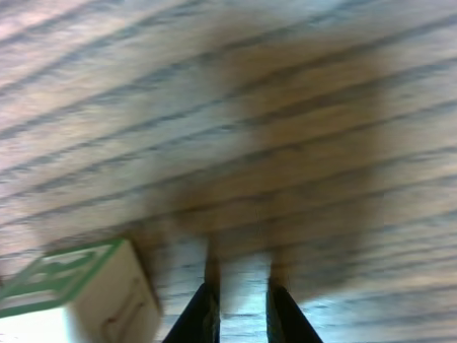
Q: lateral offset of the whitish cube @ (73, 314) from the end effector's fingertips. Left: 38 millimeters
